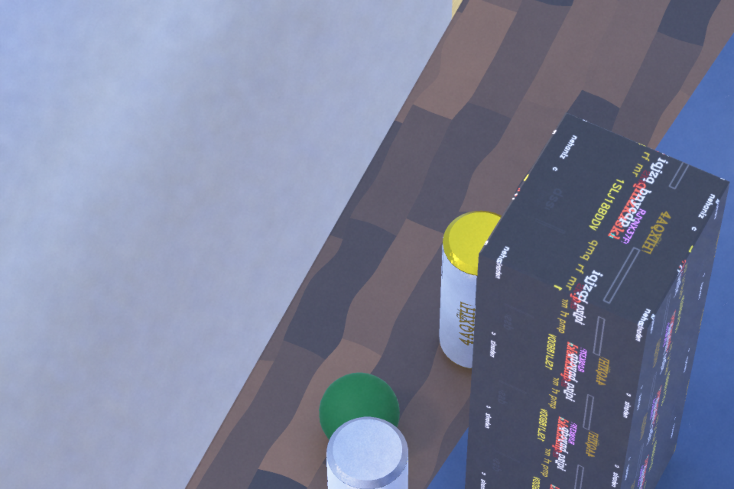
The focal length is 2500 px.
1. Say the depth of the ball at (357, 401). (Unit: metres) Round it. Tell me briefly.
Somewhere near 1.7 m.
2. What depth would a depth sensor at the camera report for the box at (590, 315) (metres)? Round it. Tell me briefly.
The camera is 0.9 m from the box at (590, 315).
3. does the spot at (683, 59) exceed 3 m in distance from the camera
no
4. What's the camera's distance to the spot at (27, 448) (metres)? Round it. Tell me briefly.
Depth: 2.1 m.
5. From where the camera stands, is the spot at (481, 477) or the spot at (472, 280) closer? Tell me briefly.
Closer: the spot at (481, 477)
